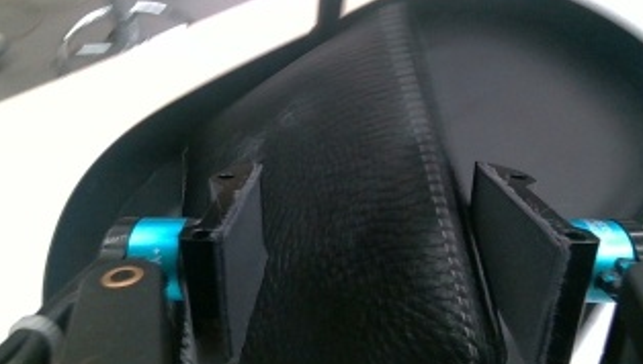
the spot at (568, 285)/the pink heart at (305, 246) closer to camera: not in this picture
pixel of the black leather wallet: (355, 185)
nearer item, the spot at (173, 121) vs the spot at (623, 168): the spot at (173, 121)
